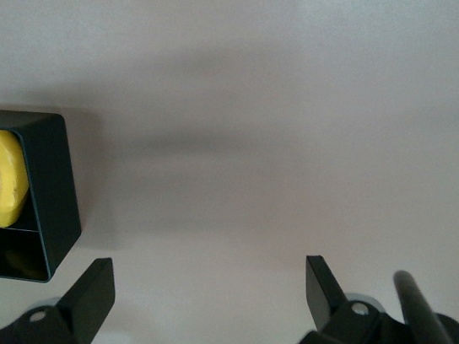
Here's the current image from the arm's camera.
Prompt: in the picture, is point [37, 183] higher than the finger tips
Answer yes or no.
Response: Yes.

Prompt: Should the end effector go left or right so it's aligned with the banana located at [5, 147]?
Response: I'm going with left.

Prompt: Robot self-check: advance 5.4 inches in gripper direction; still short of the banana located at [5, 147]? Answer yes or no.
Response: Yes

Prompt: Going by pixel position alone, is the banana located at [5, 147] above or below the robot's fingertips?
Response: The banana located at [5, 147] appears above the robot's fingertips in the image.

